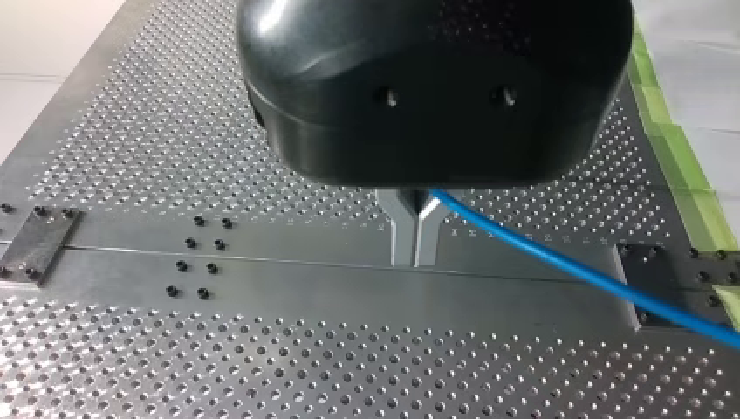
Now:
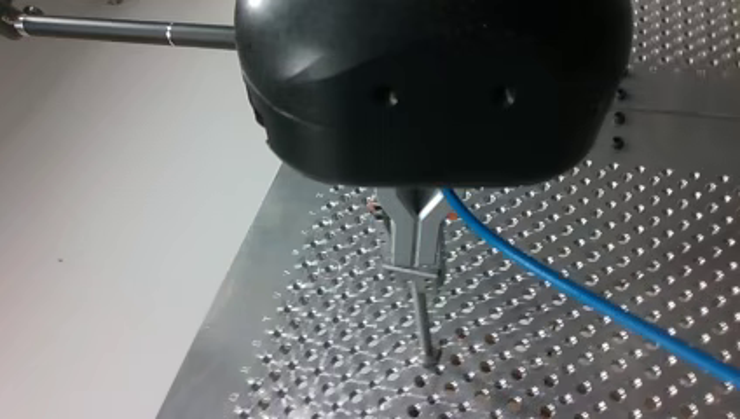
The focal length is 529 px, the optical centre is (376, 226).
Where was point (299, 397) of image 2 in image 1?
out of view
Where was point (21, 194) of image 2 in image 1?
out of view
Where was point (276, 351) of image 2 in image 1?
out of view
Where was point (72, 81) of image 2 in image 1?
out of view
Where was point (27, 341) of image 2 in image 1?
out of view
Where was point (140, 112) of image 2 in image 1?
out of view
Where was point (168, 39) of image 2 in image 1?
out of view
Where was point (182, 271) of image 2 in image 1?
out of view
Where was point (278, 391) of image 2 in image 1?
out of view
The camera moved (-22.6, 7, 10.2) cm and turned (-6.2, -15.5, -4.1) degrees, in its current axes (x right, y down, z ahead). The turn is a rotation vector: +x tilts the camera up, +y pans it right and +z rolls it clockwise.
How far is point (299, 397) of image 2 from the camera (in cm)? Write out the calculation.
In image 1: out of view, so can't triangulate
Depth ≈ 36.1 cm
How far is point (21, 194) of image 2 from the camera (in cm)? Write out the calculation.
In image 1: out of view, so can't triangulate
Depth ≈ 157.2 cm
